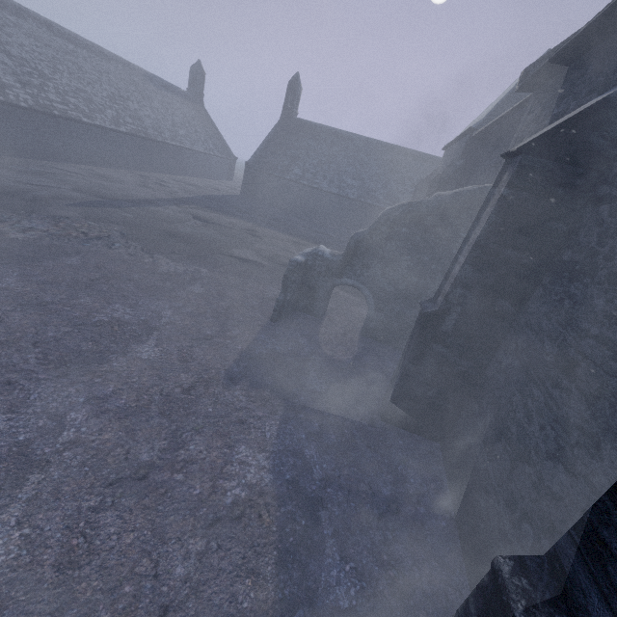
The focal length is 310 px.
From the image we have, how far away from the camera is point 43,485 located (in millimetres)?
3365

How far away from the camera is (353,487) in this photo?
4.38m

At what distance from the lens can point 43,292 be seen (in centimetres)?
667

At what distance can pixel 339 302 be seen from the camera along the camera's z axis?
11.1 metres

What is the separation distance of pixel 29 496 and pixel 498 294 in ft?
20.7

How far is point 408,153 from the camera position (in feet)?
109

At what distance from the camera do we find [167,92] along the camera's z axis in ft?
116

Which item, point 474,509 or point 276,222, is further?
point 276,222

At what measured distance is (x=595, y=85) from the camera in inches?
186

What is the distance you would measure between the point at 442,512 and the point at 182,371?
15.4ft

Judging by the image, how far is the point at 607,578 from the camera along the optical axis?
121 cm

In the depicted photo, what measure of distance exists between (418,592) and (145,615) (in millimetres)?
2774

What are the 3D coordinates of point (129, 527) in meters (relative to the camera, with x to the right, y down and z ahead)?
(-1.87, 2.29, 3.22)

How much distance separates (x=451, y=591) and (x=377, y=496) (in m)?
1.20

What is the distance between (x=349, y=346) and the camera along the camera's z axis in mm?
8211

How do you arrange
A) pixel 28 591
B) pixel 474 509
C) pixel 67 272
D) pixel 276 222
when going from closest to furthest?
1. pixel 28 591
2. pixel 474 509
3. pixel 67 272
4. pixel 276 222

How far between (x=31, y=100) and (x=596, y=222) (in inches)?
1124

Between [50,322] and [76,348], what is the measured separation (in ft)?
3.38

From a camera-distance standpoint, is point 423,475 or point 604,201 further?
point 423,475

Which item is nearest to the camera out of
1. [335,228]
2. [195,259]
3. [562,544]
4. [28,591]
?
[562,544]

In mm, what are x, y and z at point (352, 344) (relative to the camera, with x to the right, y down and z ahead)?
(1189, 980, 8359)

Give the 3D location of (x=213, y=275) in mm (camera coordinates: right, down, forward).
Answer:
(-3136, -1098, 10188)

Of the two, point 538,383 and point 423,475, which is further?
point 423,475
